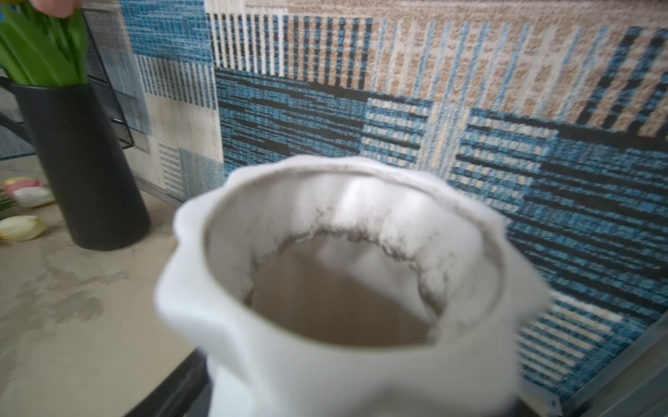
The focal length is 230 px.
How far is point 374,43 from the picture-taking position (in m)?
0.238

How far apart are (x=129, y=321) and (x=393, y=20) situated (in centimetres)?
41.7

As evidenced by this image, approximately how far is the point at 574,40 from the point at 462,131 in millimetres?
89

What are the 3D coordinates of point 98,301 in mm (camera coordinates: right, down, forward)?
(-288, 111, 291)

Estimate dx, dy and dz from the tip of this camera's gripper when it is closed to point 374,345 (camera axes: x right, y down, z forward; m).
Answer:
(0.022, 0.012, 0.018)

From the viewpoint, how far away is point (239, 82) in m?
0.342

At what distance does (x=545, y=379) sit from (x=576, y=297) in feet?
0.366

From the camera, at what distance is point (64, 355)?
0.784 feet

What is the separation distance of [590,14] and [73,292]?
1.877ft

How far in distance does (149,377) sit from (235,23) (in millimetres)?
393

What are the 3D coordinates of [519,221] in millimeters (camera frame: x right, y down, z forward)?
(187, 15, 232)

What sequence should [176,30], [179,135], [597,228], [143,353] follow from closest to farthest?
[597,228] → [143,353] → [176,30] → [179,135]

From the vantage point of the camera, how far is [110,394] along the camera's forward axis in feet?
0.710

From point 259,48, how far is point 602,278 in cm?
43.3

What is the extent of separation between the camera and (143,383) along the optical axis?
0.742 feet

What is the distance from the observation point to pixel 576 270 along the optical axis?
0.222m

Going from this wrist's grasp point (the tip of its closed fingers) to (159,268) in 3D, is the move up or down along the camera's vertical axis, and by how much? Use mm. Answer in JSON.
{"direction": "down", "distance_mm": 36}

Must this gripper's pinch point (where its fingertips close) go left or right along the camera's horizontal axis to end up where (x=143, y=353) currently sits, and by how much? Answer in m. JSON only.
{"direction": "left", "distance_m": 0.195}

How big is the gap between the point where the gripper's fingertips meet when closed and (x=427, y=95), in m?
0.228

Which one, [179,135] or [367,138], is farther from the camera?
[179,135]

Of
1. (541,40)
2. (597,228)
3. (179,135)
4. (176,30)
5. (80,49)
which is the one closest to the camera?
(541,40)

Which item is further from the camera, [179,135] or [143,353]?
[179,135]

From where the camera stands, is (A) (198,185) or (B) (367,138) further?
(A) (198,185)

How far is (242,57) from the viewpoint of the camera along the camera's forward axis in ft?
1.058

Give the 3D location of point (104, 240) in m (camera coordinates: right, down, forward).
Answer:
(-0.335, 0.049, 0.349)

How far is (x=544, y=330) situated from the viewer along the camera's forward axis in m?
0.254

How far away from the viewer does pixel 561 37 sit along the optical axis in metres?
0.175
